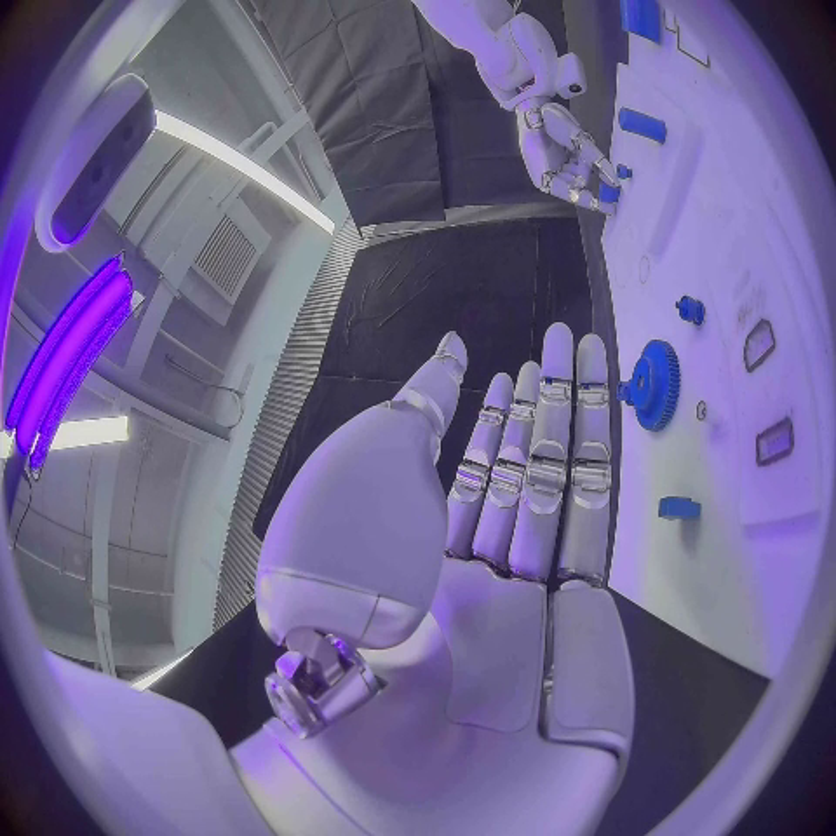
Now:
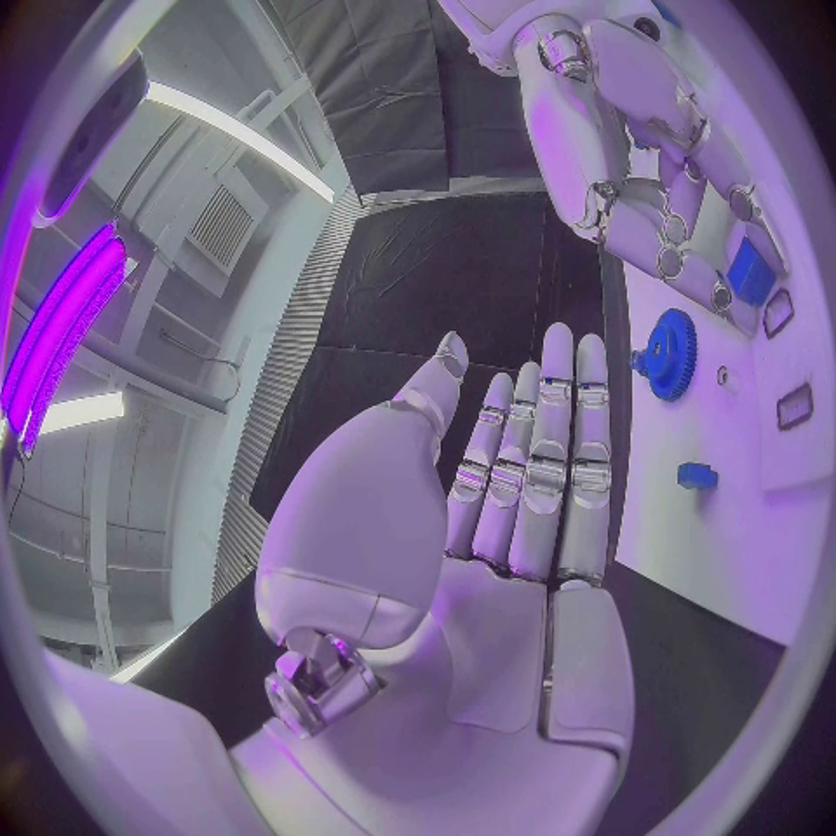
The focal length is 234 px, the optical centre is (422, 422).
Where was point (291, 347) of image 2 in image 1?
[294, 376]
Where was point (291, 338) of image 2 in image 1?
[294, 367]
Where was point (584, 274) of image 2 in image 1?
[578, 296]
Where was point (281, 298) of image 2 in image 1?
[284, 328]
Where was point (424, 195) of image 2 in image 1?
[421, 226]
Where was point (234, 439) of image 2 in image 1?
[237, 466]
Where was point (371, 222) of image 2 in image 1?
[371, 253]
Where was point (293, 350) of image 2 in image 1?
[295, 379]
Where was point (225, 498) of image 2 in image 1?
[228, 525]
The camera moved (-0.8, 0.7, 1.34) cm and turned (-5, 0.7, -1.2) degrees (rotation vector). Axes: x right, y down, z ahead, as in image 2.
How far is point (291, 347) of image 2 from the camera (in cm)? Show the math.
Same point in image 1: (294, 376)
Lens distortion: too large to triangulate
Depth by eye: about 121.1 cm
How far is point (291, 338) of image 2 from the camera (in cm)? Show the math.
Same point in image 1: (294, 367)
Lens distortion: too large to triangulate
Depth by eye: about 123.0 cm
